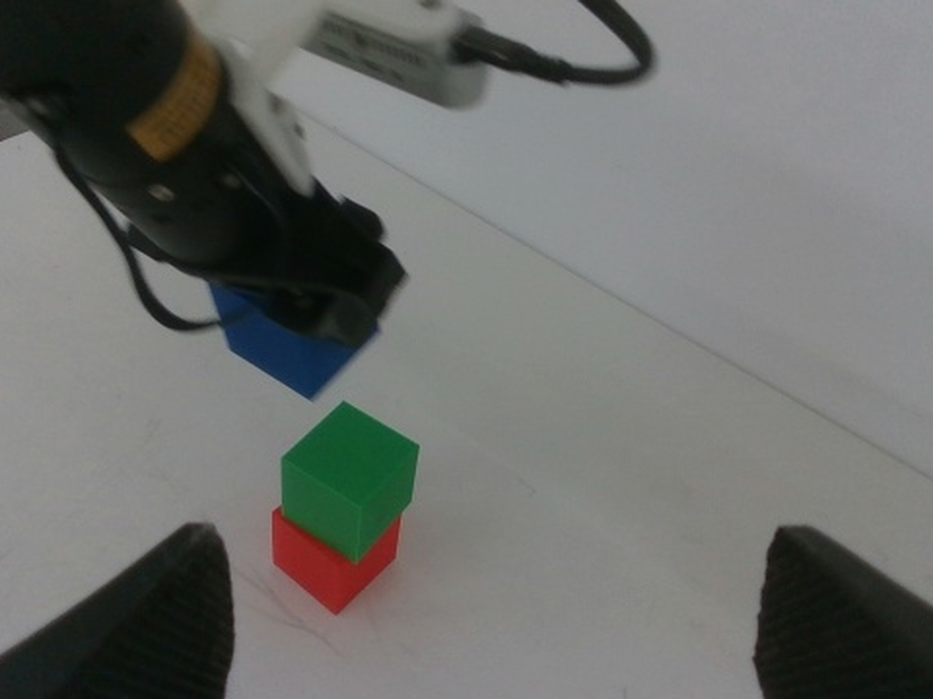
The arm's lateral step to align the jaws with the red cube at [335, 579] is 72 millimetres to the left.
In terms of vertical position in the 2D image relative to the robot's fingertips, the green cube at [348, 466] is further up.
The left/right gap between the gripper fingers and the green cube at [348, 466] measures 60 millimetres to the left.
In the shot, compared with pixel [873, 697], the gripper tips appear higher.
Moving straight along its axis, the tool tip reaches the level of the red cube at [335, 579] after 298 millimetres.
